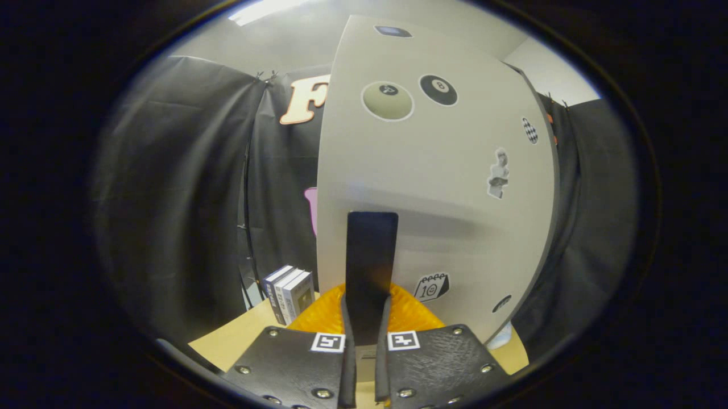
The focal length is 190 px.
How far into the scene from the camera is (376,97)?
0.402 feet

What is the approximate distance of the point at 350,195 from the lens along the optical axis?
0.436 feet

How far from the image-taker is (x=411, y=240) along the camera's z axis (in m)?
0.148

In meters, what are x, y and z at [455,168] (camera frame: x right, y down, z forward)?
(0.075, -0.043, 0.142)

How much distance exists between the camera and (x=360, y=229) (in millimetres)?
118

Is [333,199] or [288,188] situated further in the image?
[288,188]

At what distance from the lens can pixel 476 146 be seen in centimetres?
14.1

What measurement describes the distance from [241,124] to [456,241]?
92.5 centimetres

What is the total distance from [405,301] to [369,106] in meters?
0.167

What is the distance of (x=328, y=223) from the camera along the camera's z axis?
5.25 inches

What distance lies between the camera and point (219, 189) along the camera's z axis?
61.3cm

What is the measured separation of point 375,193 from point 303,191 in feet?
1.914

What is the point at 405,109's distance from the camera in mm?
127

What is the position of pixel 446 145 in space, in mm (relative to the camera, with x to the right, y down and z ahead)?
(66, -64, 137)

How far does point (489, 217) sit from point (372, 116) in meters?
0.151

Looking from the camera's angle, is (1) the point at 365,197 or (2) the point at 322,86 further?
(2) the point at 322,86

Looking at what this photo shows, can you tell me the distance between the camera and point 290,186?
66.9cm

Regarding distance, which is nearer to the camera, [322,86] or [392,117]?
[392,117]

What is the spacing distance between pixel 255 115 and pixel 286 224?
614mm

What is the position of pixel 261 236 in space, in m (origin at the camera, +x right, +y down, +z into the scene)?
(-0.480, 0.127, 0.741)

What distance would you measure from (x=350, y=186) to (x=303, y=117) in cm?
66.6
